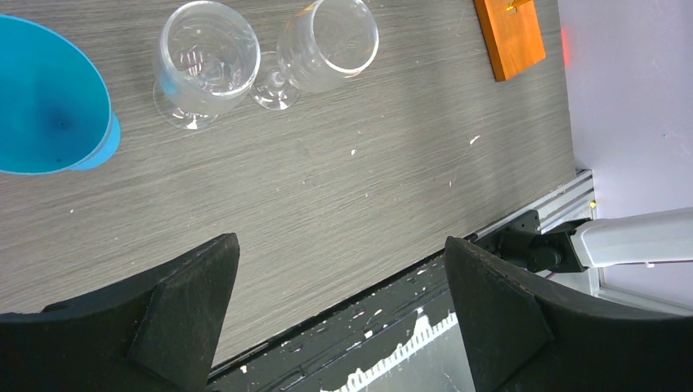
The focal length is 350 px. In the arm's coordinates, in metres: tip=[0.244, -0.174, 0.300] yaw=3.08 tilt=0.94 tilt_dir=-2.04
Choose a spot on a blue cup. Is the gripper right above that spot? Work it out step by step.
Blue cup: pixel (59, 122)
Going straight down, the gripper lands at: (220, 205)
Offset right in the image ≈ -0.137 m
Offset up in the image ≈ 0.076 m
Image right, in the arm's axes = (cos(yaw), sin(yaw)) = (cos(3.08), sin(3.08)) = (-0.998, 0.062)
Image up, in the arm's axes = (-sin(yaw), cos(yaw)) = (-0.062, -0.998)
Move = offset right × image right + offset up × image up = -0.137 × (-0.998, 0.062) + 0.076 × (-0.062, -0.998) = (0.132, -0.084) m
Goal = tip + move = (0.244, -0.174) + (0.132, -0.084) = (0.376, -0.258) m
Distance to move = √(0.132² + (-0.084)²) = 0.156 m
Lined up (within 0.02 m)? 0.156 ≥ 0.02, so no
